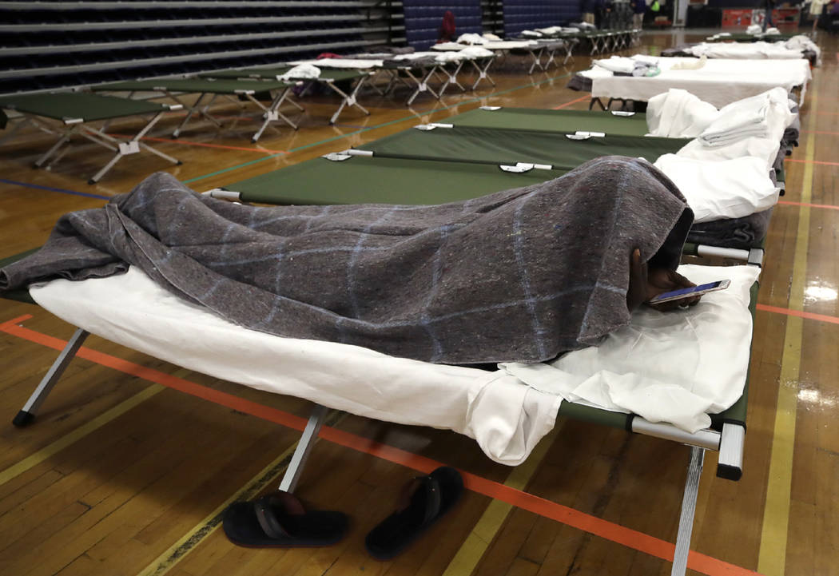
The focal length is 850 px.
Checking the green canvas cot at pixel (x=514, y=147) against the folded gray blanket at pixel (x=733, y=231), the farther from the camera turns out to be the green canvas cot.
Of the spot at (x=392, y=398) and the spot at (x=28, y=451), the one with the larger depth is the spot at (x=28, y=451).
Between the spot at (x=586, y=483) and the white sheet draped over cot at pixel (x=428, y=383), the one closer to the camera is the white sheet draped over cot at pixel (x=428, y=383).
Looking through the camera, the dark shoe on floor at pixel (x=283, y=523) is about one hundred seventy-four centimetres away.
The actual distance between the white sheet draped over cot at pixel (x=428, y=383) and the green canvas cot at pixel (x=514, y=147) is close to one hundred eighty-seven centimetres.
Straight-line distance, the folded gray blanket at pixel (x=733, y=231) to the dark shoe on floor at pixel (x=283, y=523): one hundred thirty-one centimetres.
